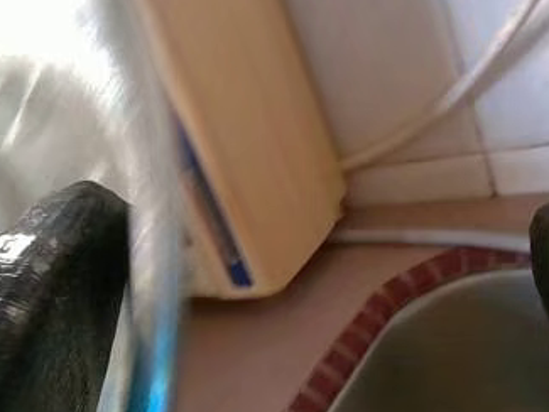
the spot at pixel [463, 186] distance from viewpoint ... 51 cm.
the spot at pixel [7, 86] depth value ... 13 cm.
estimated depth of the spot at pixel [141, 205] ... 9 cm.
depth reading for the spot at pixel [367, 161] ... 54 cm.
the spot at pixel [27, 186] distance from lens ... 13 cm.
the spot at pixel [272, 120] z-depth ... 46 cm.
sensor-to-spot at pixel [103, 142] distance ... 12 cm.
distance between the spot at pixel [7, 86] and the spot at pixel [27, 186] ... 2 cm.
